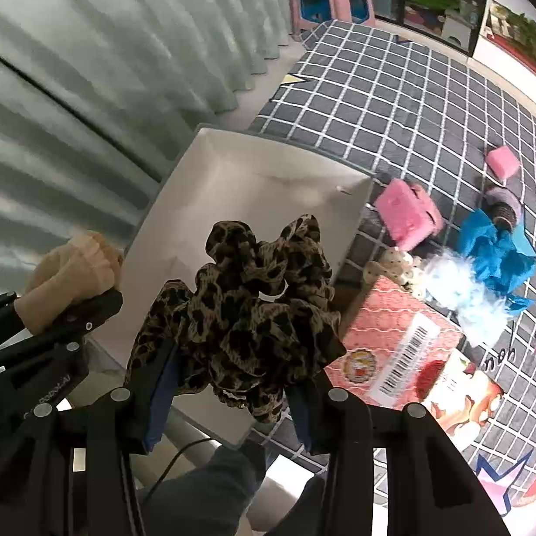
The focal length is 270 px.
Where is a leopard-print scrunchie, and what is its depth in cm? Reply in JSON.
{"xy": [249, 308], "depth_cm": 9.0}
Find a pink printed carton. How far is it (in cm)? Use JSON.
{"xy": [401, 351], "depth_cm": 13.2}
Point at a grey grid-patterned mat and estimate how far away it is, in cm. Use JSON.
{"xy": [423, 98], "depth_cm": 27.9}
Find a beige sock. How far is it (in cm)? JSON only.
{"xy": [74, 268], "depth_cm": 13.2}
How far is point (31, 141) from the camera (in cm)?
47.0
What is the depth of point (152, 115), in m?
0.740
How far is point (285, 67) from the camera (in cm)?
101.1
